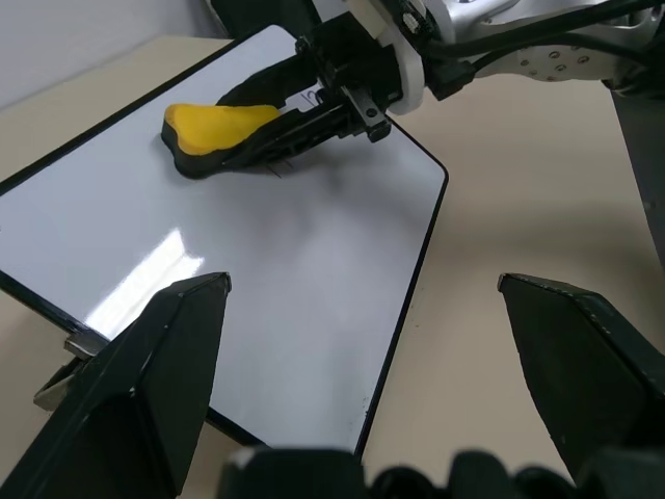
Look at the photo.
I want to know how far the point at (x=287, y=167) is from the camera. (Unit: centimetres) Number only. 26.3
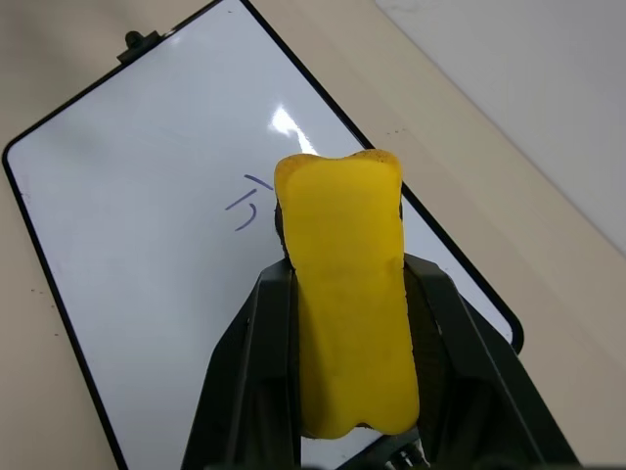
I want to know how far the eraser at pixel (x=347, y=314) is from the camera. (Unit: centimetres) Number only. 8.1
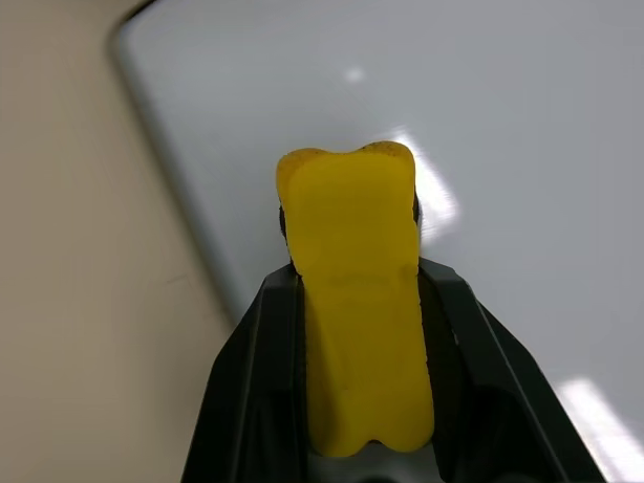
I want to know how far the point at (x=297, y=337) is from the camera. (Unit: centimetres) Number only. 7.2
